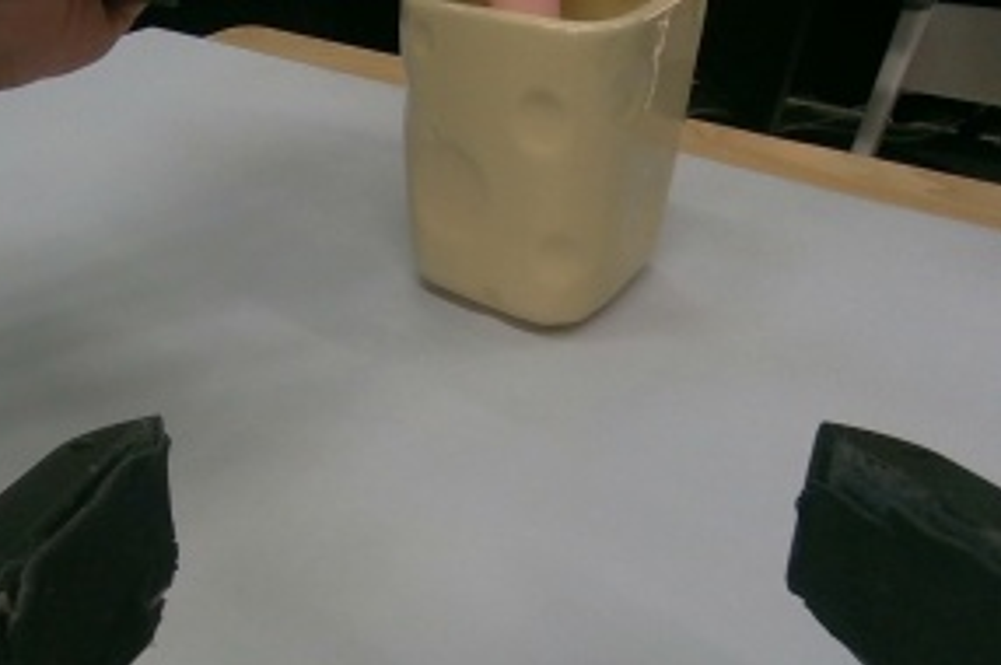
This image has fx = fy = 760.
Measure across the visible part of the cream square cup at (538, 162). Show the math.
Real span ≈ 9.7 cm
Edges: (407, 162), (673, 162)
Apparent span = 673 - 407 = 266 px
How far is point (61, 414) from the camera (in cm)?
26.9
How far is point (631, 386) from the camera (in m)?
0.267
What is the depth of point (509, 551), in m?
0.219
